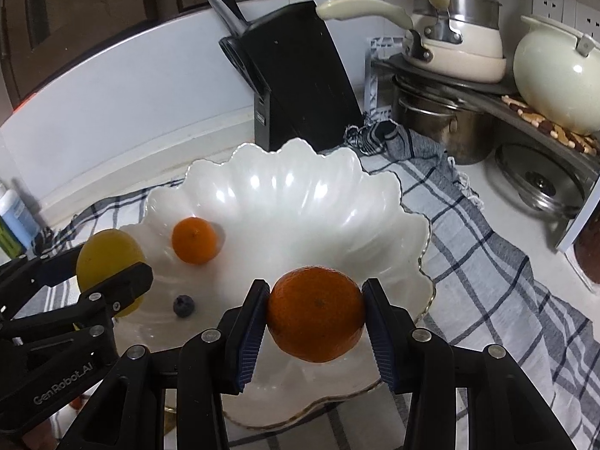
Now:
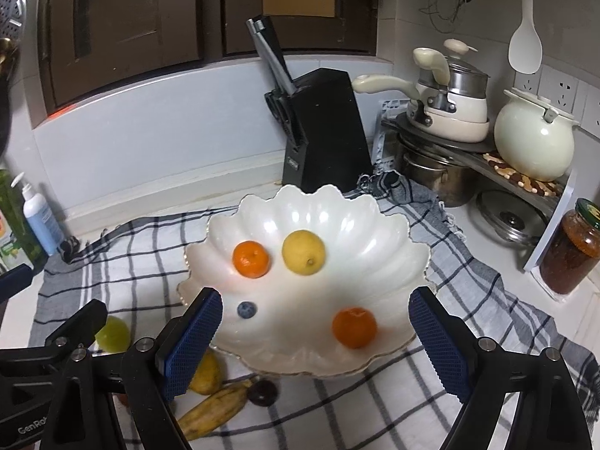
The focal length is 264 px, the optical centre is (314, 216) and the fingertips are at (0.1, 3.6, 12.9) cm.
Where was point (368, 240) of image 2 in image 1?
[347, 208]
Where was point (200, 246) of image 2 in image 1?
[137, 227]
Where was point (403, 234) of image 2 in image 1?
[392, 200]
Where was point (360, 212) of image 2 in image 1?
[336, 172]
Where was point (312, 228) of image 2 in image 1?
[278, 195]
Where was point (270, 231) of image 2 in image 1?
[225, 202]
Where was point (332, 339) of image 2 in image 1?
[284, 350]
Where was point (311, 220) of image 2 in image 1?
[277, 185]
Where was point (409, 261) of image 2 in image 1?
[400, 238]
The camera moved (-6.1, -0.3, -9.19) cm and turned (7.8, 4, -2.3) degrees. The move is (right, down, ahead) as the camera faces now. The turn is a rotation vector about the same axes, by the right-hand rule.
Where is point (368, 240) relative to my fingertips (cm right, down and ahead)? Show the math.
Match in image 1: (347, 208)
Lens distortion: small
Without the rotation = (347, 208) rotated by (-7.8, -4, 2.3) degrees = (328, 245)
Disparity in x = 328 − 368 = -40 px
Pixels from centre = 328 − 314 = 14 px
Depth = (focal length × move right − pixels from centre × move ahead) ÷ disparity = (264 × (-6.1) − 14 × (-9.19)) ÷ (-40) = (-1610.4 − (-128.66)) ÷ (-40) = -1481.74 ÷ (-40) = 37.0 cm
Right of the camera = (x − centre x) × depth ÷ focal length = (368 − 314) × 37.0 ÷ 264 = 7.6 cm
Down from the camera = (y − centre y) × depth ÷ focal length = (240 − 216) × 37.0 ÷ 264 = 3.4 cm
From the fingertips = (right, down, depth) − fingertips = (7.6, 3.4, 37.0) − (0.1, 3.6, 12.9) = (7.5, -0.2, 24.1) cm
If I closed now, would that point be between the fingertips? no
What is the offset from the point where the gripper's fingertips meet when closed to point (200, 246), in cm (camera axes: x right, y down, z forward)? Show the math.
Match in image 1: (137, 227)
Lens distortion: too large to triangulate
Depth ≈ 30.6 cm
Right of the camera ≈ -14.3 cm
Down from the camera ≈ 3.7 cm
From the fingertips = (right, down, depth) − fingertips = (-14.3, 3.7, 30.6) − (0.1, 3.6, 12.9) = (-14.4, 0.1, 17.7) cm
If I closed now, would that point be between the fingertips? no
